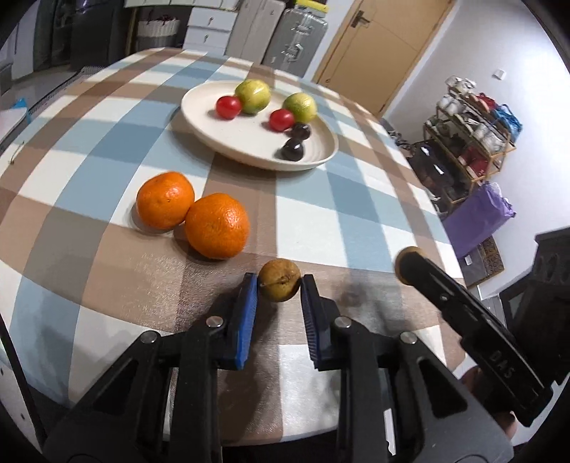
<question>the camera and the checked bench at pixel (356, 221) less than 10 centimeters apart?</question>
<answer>No</answer>
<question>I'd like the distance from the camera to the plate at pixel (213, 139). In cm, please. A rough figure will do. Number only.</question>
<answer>17</answer>
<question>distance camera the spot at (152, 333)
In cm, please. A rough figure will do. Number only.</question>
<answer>7</answer>
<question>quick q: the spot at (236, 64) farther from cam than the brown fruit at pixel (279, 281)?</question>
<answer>Yes</answer>
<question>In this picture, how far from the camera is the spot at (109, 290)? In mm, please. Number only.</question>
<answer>101</answer>
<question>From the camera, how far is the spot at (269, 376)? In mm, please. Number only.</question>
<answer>110</answer>
